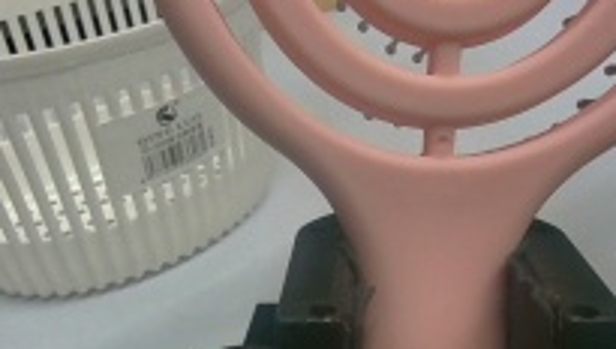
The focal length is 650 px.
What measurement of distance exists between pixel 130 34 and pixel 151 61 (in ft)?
0.040

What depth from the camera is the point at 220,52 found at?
0.070 metres

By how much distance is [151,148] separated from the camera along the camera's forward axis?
9.62 inches

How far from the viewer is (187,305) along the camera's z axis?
0.258m

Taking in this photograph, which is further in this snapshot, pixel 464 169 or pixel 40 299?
pixel 40 299

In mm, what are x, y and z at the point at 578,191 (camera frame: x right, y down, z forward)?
(130, 8, 304)

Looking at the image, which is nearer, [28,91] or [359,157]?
[359,157]

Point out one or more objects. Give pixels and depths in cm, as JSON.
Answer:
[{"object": "basket", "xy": [43, 142], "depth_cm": 22.7}]

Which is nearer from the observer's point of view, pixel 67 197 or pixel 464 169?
pixel 464 169

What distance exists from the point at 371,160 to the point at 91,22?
28.5 centimetres

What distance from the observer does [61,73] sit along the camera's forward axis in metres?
0.216

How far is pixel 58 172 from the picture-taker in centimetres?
23.4

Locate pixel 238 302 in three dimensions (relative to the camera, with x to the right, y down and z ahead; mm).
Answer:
(-27, 51, 257)

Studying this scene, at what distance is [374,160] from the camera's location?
0.073m

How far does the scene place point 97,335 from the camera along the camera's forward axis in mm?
248

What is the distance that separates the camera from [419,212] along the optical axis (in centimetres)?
7.4
